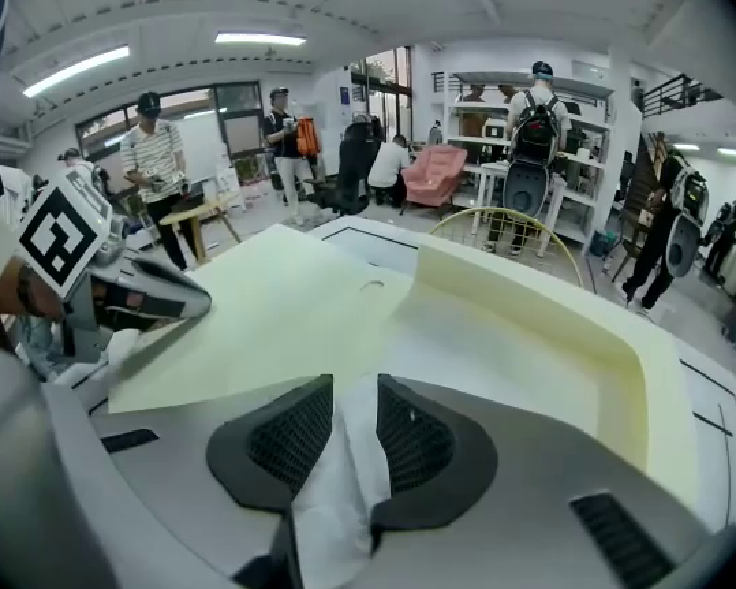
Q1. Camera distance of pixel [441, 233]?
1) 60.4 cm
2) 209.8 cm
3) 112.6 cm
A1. 2

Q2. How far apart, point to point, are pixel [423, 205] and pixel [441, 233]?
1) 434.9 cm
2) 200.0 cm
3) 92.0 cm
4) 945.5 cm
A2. 3

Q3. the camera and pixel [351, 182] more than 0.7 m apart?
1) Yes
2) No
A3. 1

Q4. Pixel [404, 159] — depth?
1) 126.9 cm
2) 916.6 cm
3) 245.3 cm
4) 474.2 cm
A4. 3

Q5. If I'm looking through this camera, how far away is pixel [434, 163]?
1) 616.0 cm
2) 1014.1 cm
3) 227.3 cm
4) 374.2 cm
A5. 3

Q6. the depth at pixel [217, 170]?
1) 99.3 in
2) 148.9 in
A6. 1

